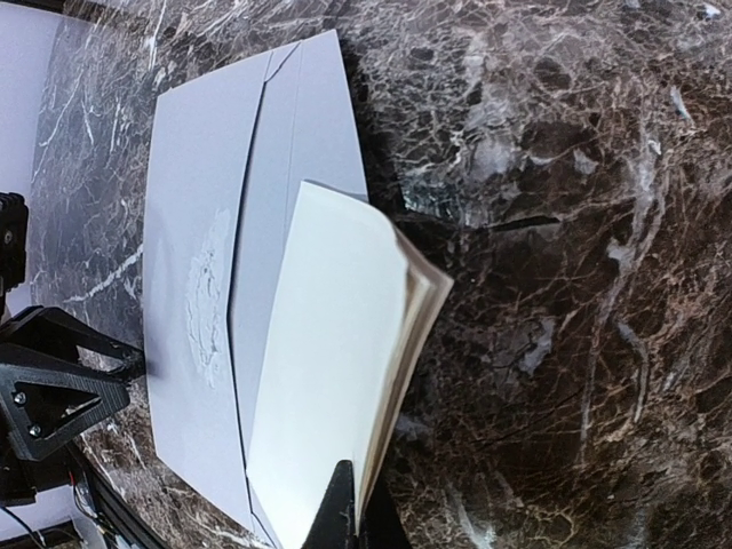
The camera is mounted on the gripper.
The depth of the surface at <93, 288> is 0.264 m.
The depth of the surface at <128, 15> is 0.237 m.
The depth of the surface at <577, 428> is 0.084 m.
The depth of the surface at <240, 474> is 0.160 m.
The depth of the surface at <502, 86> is 0.091 m.
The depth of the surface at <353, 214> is 0.108 m.
